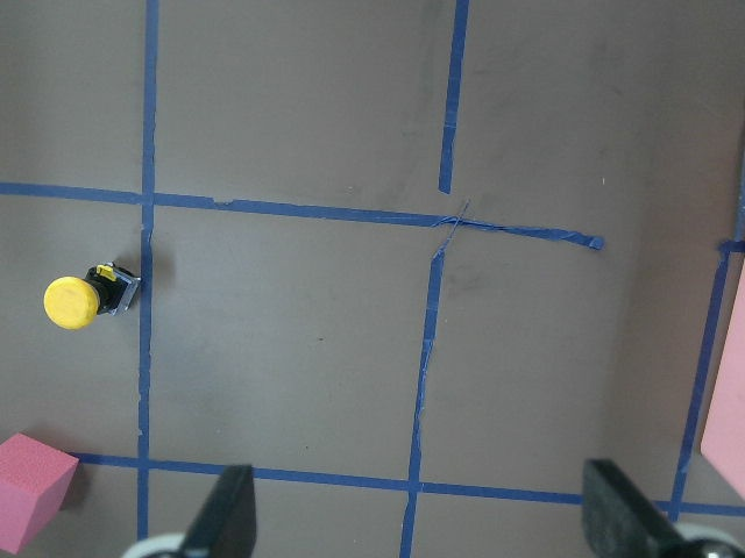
**Question:** How far is the fingertip position from the pink cube located at (37, 471)?
**Answer:** About 42.6 cm from the pink cube located at (37, 471).

